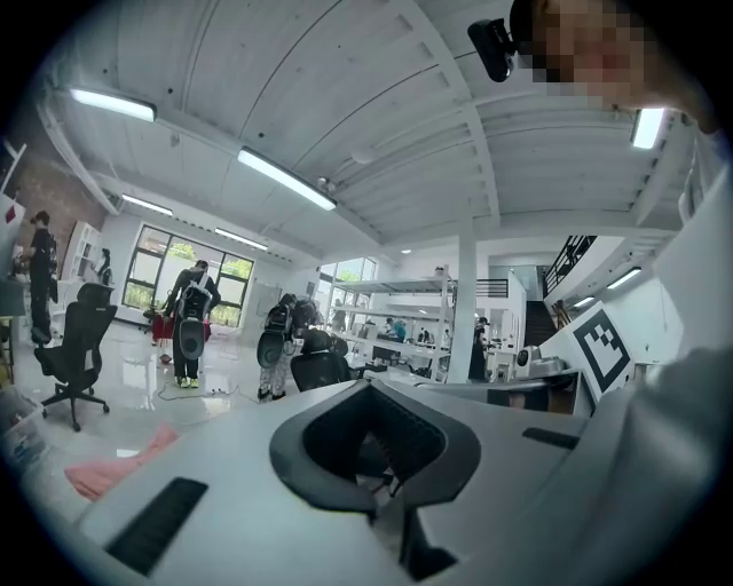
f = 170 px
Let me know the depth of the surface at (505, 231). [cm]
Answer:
190 centimetres.
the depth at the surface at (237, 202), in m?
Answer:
2.47 metres.
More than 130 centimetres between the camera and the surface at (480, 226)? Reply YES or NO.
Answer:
YES.
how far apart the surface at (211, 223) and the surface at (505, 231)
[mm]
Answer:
5980 millimetres.
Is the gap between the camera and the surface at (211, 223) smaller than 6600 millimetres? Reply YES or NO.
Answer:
YES.
